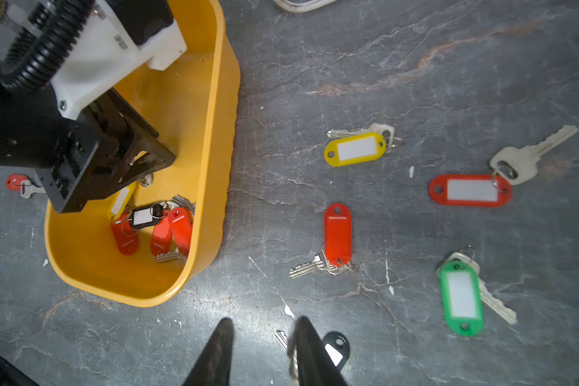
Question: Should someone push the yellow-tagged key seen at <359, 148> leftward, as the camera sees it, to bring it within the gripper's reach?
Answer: yes

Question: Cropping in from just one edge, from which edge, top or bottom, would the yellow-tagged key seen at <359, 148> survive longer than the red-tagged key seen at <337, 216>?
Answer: bottom

